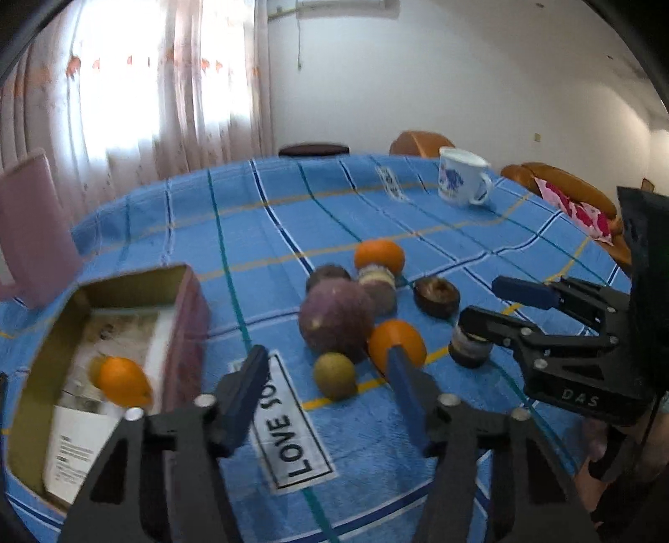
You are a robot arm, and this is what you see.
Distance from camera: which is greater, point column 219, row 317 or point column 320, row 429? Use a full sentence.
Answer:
Of point column 219, row 317 and point column 320, row 429, the one sitting further away is point column 219, row 317.
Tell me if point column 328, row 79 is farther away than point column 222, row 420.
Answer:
yes
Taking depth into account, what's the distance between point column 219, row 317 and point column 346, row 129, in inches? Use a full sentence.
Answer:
A straight line from point column 219, row 317 to point column 346, row 129 would be 98.2 inches long.
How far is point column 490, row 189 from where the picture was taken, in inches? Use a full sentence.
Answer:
Point column 490, row 189 lies at roughly 14.5 inches from the camera.
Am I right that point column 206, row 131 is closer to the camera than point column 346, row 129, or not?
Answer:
yes
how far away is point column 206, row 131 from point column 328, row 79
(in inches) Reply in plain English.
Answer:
Straight-line distance, point column 328, row 79 to point column 206, row 131: 53.1 inches.
